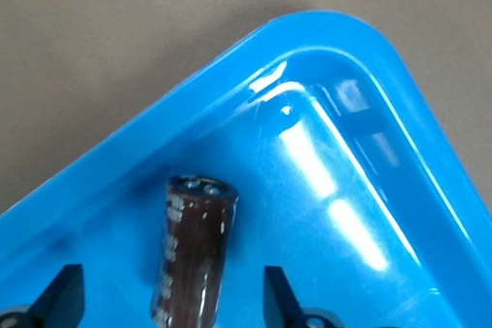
* **camera-to-dark electrolytic capacitor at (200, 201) distance (inches):** 5
* **in-hand camera vertical offset from the gripper's centerline to the dark electrolytic capacitor (inches; count down as positive):** -2
* **lateral correction for the dark electrolytic capacitor:** right
